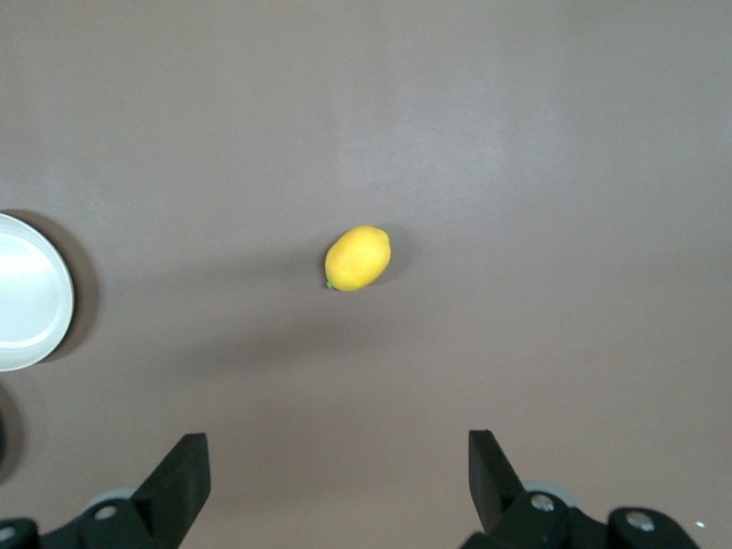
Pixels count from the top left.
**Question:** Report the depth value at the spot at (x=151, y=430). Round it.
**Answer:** roughly 60 cm

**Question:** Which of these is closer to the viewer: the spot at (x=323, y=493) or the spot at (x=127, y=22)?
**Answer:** the spot at (x=127, y=22)

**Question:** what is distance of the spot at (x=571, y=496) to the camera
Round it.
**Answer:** roughly 60 cm

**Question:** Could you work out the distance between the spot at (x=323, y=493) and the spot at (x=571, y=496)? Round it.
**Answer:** roughly 34 cm

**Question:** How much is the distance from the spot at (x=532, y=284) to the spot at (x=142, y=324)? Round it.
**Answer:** roughly 50 cm

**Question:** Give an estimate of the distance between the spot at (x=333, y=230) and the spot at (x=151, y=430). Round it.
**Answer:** roughly 37 cm

